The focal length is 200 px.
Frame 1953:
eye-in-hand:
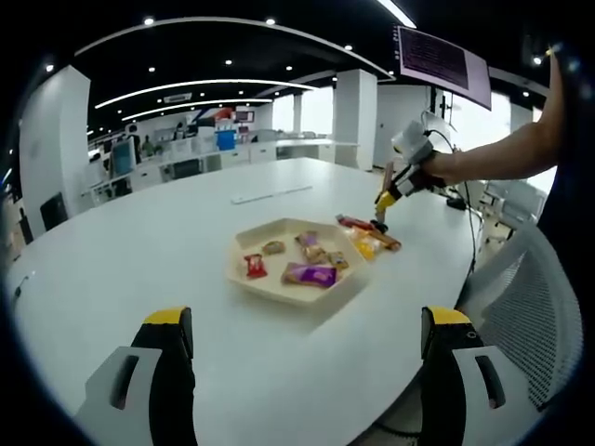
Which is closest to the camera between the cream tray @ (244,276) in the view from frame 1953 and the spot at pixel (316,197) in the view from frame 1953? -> The cream tray @ (244,276) in the view from frame 1953.
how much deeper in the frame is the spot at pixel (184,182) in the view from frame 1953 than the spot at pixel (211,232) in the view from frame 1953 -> 43cm.
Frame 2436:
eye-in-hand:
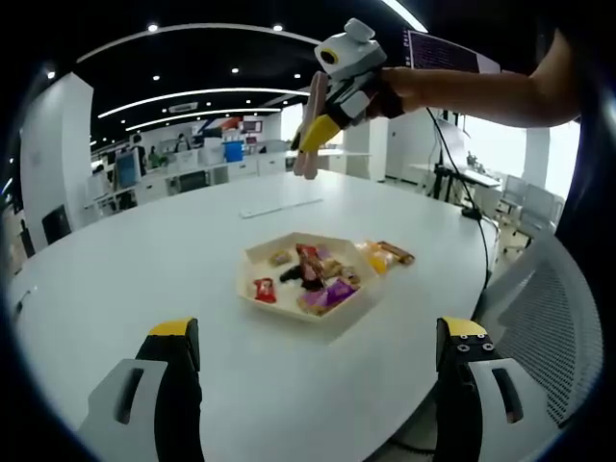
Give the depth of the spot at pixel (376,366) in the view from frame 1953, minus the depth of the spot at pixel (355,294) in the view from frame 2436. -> -11cm.
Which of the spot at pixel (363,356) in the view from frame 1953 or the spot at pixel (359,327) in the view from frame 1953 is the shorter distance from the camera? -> The spot at pixel (363,356) in the view from frame 1953.
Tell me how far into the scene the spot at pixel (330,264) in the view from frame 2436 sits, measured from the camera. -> 34cm.
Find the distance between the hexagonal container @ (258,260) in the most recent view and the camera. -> 35cm.
